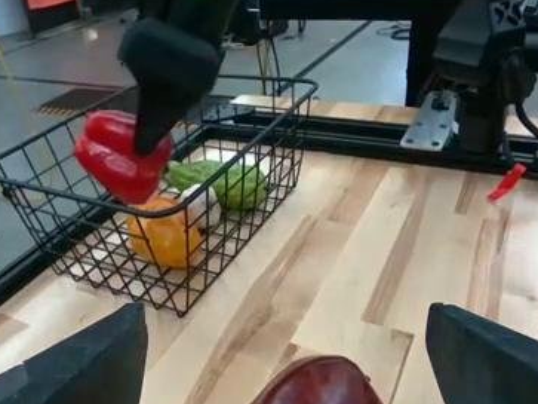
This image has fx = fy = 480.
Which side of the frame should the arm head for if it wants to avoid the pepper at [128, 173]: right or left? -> Right
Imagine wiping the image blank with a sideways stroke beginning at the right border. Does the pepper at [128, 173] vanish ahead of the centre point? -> No
